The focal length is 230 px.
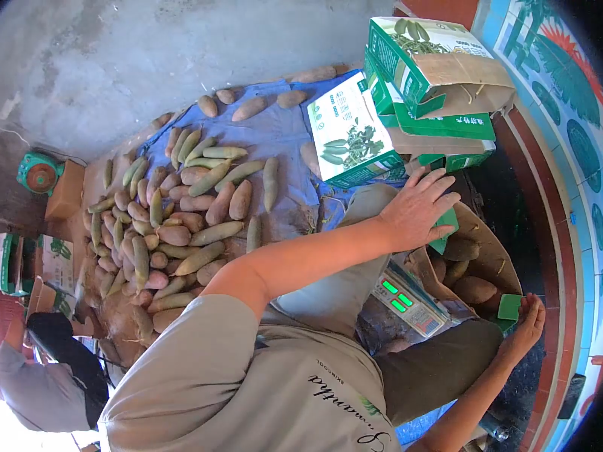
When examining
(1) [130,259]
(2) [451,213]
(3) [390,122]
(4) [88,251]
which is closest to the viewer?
(2) [451,213]

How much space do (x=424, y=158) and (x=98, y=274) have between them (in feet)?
4.606

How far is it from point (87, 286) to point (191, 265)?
0.705 m

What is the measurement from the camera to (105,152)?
96.3cm

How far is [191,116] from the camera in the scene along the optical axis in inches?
38.99

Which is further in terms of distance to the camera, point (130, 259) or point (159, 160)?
point (159, 160)

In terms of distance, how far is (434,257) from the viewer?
555mm

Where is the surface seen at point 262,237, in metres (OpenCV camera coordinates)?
(-0.139, 0.041, 0.811)

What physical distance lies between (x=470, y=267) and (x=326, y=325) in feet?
1.515

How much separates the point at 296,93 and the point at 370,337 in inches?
39.69

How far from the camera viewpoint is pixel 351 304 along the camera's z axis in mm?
398

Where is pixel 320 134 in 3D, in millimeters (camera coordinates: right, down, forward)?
(71, -321, 770)

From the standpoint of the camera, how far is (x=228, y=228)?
0.799 metres

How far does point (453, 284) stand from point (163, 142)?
1.337m

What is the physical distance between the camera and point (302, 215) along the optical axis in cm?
82.6

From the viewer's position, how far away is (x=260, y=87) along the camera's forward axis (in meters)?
0.964

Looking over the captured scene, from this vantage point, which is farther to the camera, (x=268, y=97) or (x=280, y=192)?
(x=268, y=97)

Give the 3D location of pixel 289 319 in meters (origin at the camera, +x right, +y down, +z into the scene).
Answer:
(-0.019, 0.173, 0.408)

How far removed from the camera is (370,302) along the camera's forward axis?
742mm

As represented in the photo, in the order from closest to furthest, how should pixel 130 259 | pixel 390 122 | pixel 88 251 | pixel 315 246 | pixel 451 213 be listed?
pixel 315 246 < pixel 451 213 < pixel 390 122 < pixel 130 259 < pixel 88 251

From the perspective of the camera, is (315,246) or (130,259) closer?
(315,246)

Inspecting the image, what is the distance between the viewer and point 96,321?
70.4 cm

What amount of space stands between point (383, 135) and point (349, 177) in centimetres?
18.6
